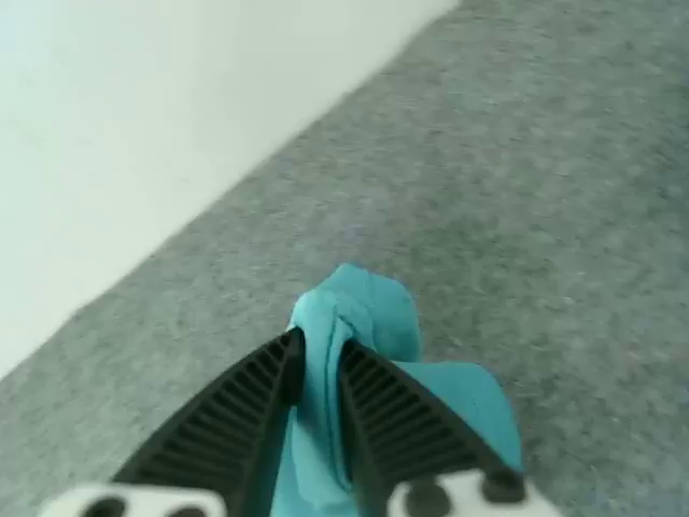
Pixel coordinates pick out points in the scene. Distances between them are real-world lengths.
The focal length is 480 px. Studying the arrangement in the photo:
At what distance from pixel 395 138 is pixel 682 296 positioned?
0.810ft

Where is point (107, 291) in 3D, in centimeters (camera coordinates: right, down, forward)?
(-22.2, 3.0, 46.0)

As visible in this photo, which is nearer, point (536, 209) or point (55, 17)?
point (55, 17)

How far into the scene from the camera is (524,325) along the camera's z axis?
0.335 metres

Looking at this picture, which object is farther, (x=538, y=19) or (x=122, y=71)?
(x=538, y=19)

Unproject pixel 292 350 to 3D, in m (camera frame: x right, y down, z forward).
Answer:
(-0.013, 0.023, 0.123)

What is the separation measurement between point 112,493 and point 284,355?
52 mm

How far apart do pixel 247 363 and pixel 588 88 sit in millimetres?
393

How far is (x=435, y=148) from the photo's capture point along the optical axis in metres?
0.416

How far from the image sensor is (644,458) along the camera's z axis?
28.7 cm

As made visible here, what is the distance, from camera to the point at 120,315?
443 millimetres

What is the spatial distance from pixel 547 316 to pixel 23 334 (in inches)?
17.77

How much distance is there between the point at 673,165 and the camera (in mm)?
350

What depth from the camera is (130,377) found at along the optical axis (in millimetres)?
413

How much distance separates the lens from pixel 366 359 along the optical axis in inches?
4.67

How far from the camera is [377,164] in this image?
16.82 inches

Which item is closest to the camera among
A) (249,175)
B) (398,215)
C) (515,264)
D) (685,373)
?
(685,373)

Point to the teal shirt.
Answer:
(371, 317)
